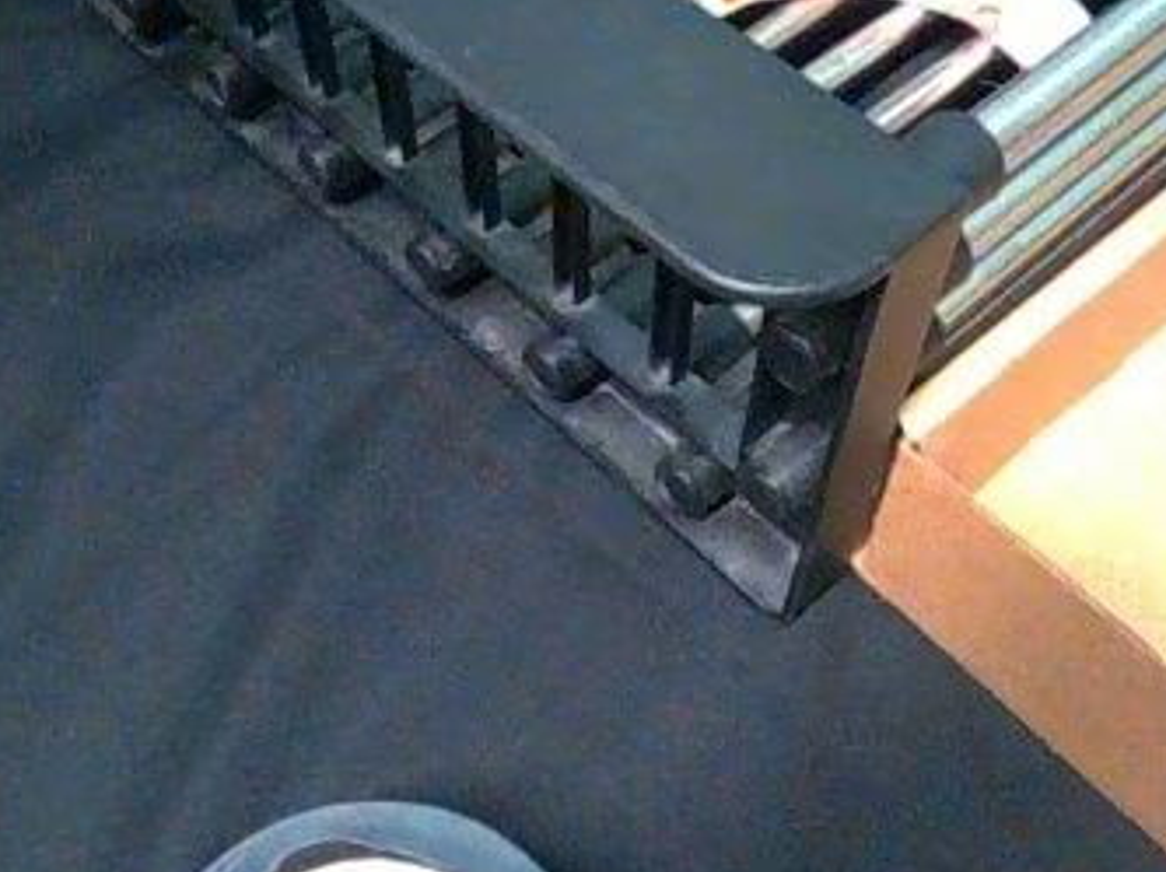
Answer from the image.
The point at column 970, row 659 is 0.0 centimetres above the table.
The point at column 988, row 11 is 1.7 centimetres above the table.
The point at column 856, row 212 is 8.7 centimetres above the table.
